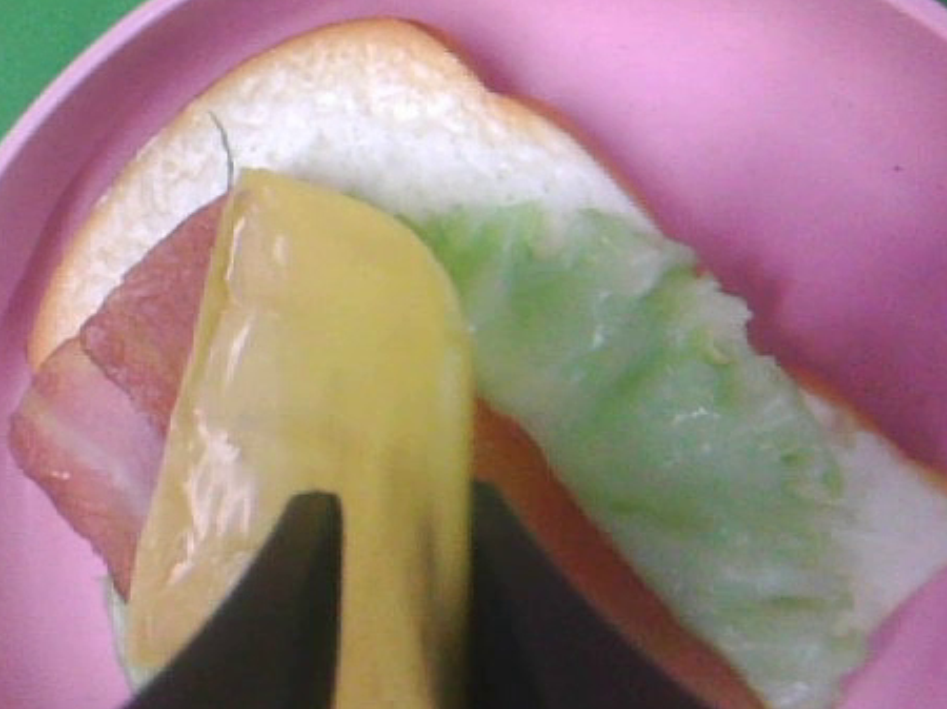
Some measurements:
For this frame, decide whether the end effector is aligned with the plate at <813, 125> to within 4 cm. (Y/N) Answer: N
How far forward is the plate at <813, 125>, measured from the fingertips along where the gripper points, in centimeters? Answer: 6.2 cm
